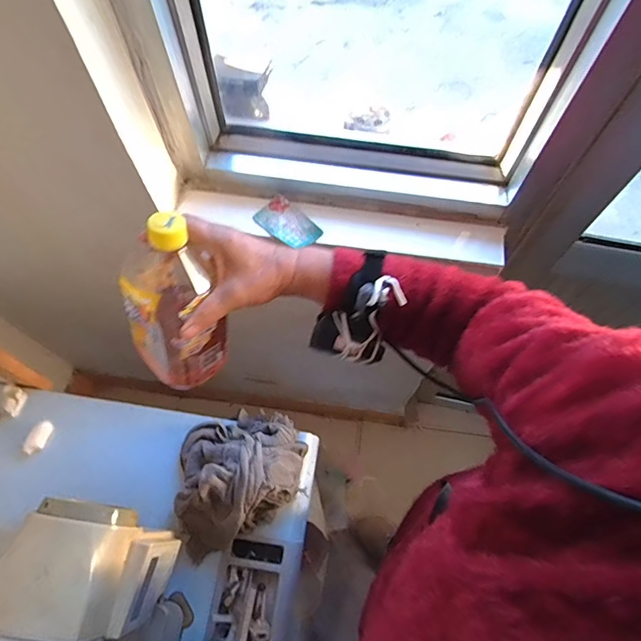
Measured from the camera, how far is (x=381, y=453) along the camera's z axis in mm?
1292

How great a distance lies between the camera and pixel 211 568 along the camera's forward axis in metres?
0.56

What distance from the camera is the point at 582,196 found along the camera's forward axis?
0.61 m

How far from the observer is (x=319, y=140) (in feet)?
1.94

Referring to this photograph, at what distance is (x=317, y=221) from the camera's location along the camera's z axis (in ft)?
2.01

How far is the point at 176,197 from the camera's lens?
0.60 metres

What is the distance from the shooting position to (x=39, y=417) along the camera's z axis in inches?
24.88

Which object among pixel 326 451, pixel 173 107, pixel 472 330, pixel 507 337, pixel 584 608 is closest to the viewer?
pixel 584 608

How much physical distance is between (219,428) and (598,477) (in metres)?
0.50

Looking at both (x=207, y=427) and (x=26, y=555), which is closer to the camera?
(x=26, y=555)

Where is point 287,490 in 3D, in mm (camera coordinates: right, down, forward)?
(-43, 223, 575)

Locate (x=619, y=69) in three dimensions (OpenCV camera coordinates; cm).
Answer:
(31.2, -26.1, 45.7)

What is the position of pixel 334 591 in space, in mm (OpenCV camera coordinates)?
(36, 711, 1152)

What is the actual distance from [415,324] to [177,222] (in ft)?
0.76

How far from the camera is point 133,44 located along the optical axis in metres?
0.45

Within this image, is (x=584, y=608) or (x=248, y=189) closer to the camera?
(x=584, y=608)

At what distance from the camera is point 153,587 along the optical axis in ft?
1.52

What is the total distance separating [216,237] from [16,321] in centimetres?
94.2

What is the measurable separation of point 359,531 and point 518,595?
1.12m

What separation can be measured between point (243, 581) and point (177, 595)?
0.08m

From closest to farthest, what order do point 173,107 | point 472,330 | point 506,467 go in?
point 506,467, point 472,330, point 173,107

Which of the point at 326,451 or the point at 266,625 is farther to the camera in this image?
the point at 326,451

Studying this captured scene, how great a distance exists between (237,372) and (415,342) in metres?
0.90
